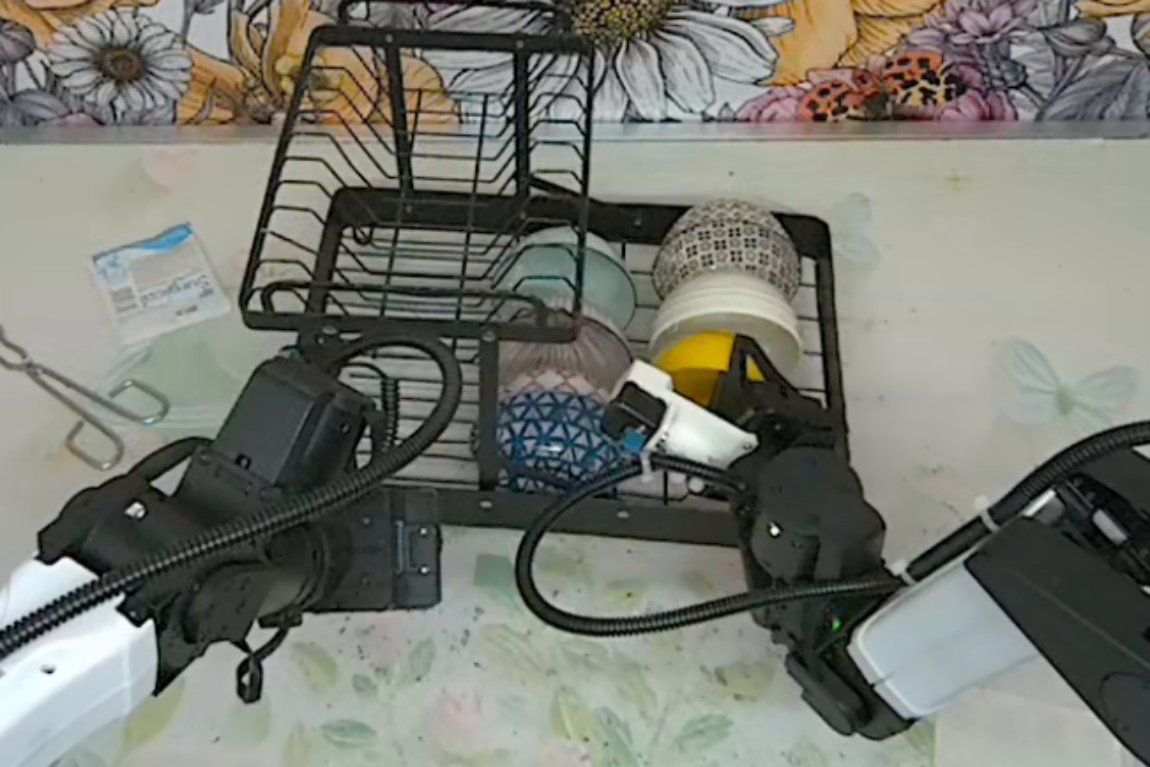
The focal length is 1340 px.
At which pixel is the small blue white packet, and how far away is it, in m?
(154, 283), 1.120 m
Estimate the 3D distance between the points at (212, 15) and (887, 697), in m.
0.796
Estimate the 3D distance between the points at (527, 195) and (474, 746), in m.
0.426
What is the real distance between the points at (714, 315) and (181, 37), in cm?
55.7
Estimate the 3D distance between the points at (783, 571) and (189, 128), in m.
0.757
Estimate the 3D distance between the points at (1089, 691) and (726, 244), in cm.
58.1
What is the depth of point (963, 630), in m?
0.649
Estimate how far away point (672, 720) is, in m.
0.893
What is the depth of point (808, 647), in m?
0.767
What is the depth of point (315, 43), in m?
0.961
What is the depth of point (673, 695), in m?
0.904
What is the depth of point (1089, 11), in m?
1.185
